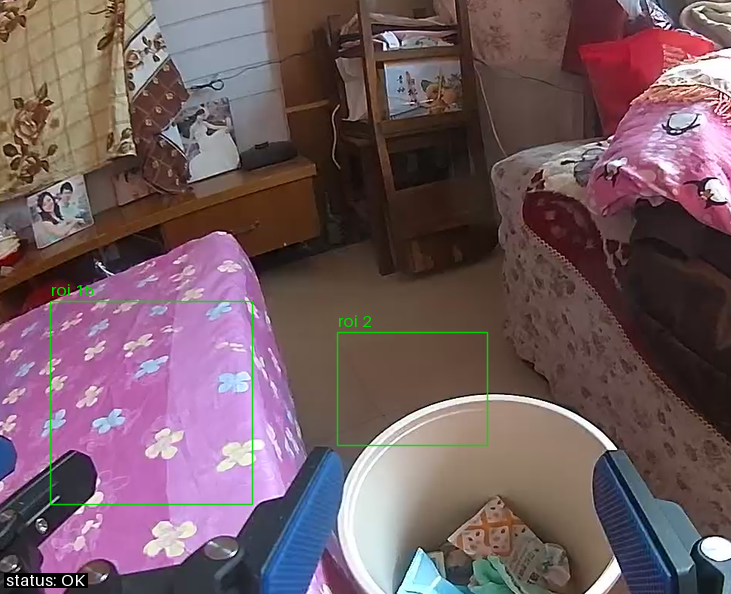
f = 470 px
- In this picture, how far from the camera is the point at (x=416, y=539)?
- 0.51 m
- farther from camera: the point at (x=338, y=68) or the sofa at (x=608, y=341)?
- The point at (x=338, y=68)
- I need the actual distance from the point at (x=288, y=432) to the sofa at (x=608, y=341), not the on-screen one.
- 0.48 m
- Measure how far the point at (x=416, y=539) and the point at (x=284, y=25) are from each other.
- 1.74 m
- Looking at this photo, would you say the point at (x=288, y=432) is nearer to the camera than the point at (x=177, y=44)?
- Yes
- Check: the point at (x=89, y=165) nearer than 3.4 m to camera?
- Yes
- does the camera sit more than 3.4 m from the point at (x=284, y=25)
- No
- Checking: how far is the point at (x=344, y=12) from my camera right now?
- 1.61 m
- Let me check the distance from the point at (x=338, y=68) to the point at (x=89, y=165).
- 0.95 m
